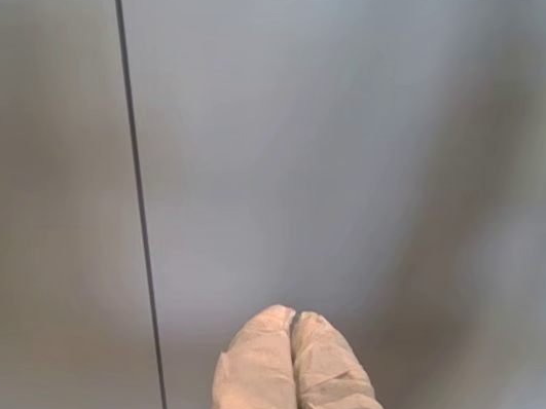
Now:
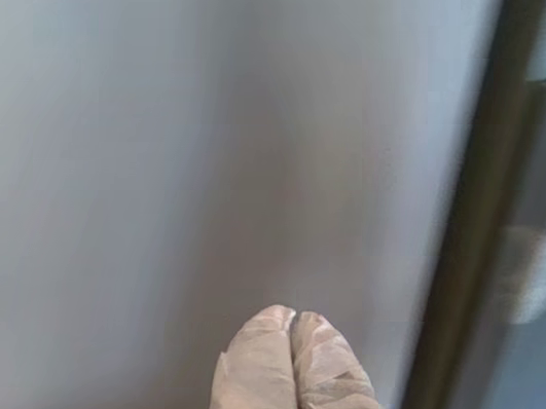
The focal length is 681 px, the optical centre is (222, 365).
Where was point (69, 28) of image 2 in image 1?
out of view
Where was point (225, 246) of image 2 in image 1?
[519, 186]
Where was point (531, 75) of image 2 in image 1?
out of view
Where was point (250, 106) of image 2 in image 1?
out of view
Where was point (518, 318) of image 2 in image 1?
out of view
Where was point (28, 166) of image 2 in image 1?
[386, 77]
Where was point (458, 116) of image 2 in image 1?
out of view
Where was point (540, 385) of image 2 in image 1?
out of view
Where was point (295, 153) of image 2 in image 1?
out of view
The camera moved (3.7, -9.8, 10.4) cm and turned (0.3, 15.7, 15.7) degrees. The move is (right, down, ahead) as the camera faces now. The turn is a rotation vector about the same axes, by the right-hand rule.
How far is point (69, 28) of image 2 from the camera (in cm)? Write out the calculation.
In image 1: out of view, so can't triangulate
Estimated depth ~ 36.3 cm
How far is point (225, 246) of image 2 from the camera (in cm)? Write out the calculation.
In image 1: (519, 186)
Lens distortion: small
Corrected for the turn = (519, 186) rotated by (-0.3, -15.7, -15.7) degrees = (265, 157)
Disparity in y = 157 - 246 = -89 px
Pixels from centre = 157 - 365 = -208 px
Depth = (focal length * move down - pixels from centre * move ahead) / disparity = (681 * (-9.8) - (-208) * 10.4) / (-89) = (-6673.8 - (-2163.2)) / (-89) = -4510.6 / (-89) = 50.7 cm
